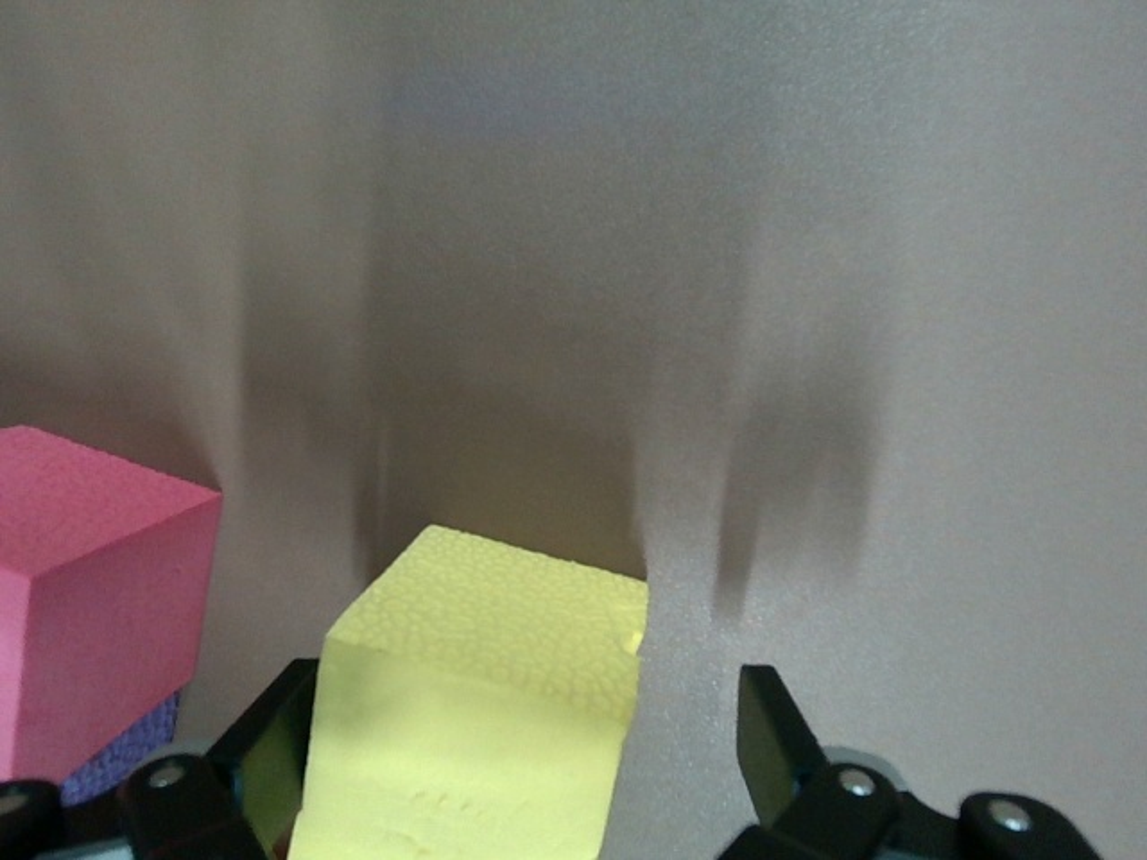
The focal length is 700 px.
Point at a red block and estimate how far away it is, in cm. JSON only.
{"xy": [104, 536], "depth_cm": 15.2}
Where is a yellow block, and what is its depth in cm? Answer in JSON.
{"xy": [475, 699], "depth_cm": 12.0}
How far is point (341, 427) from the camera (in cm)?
17.8
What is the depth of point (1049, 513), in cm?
15.9
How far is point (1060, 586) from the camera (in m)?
0.162
